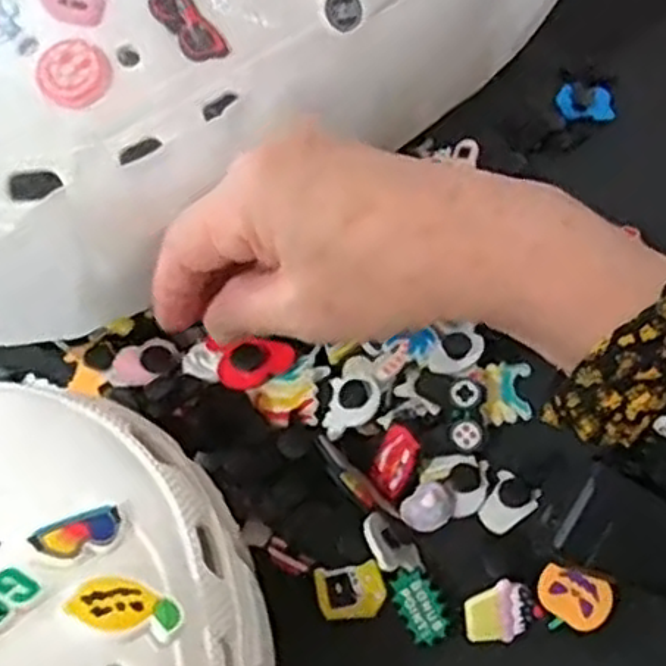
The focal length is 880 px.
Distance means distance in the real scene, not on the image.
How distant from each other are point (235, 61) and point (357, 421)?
0.144 m

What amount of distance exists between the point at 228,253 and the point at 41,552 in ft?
0.338

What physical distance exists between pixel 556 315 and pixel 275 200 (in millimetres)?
89

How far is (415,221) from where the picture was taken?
25.0 centimetres

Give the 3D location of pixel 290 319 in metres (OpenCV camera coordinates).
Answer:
(-0.013, -0.004, 0.278)

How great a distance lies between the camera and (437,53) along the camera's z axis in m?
0.378

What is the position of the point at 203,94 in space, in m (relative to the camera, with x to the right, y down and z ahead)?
(-0.048, -0.089, 0.338)

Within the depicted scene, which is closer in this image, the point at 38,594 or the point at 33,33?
the point at 38,594

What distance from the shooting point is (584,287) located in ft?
0.817

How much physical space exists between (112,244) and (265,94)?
80mm

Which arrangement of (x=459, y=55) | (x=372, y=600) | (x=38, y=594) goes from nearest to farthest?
(x=38, y=594) → (x=372, y=600) → (x=459, y=55)

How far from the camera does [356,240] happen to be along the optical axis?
253 mm

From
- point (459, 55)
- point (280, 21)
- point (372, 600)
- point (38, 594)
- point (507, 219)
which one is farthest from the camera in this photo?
point (459, 55)

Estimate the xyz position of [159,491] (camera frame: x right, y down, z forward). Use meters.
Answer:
(-0.050, 0.046, 0.262)

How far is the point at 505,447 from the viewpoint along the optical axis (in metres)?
0.338

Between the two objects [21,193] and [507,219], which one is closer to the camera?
[507,219]

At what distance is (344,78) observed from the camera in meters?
0.355

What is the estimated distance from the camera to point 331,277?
26.0 cm

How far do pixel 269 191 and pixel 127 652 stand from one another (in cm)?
13.0

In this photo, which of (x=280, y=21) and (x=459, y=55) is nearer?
(x=280, y=21)

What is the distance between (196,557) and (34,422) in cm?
6.3

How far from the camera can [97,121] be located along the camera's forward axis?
1.084 ft

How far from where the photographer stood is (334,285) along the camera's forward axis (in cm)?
26.1
